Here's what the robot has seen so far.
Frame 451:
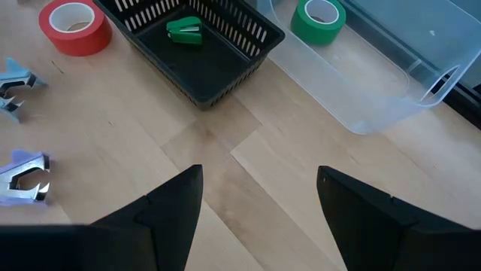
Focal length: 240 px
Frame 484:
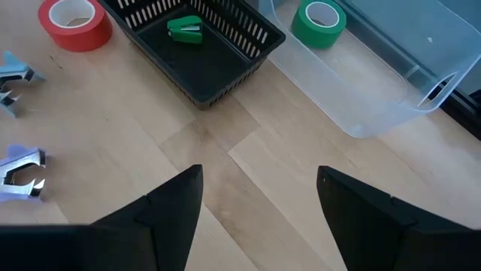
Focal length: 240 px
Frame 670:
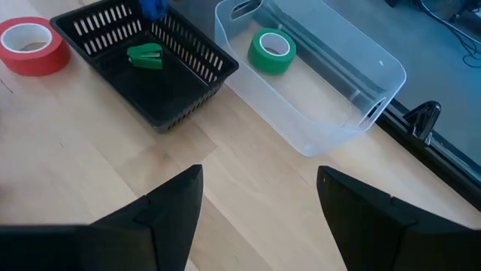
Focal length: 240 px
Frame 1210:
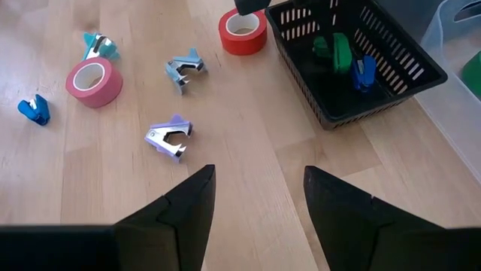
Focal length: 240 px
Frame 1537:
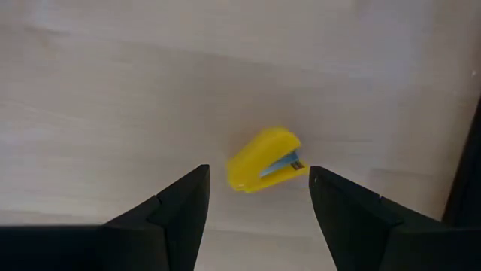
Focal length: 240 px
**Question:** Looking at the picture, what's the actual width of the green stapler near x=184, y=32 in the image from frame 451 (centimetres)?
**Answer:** 3.7 cm

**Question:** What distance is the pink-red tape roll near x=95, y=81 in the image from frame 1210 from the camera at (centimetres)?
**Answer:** 31.6 cm

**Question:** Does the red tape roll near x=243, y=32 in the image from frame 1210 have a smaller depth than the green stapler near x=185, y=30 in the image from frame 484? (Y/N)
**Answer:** N

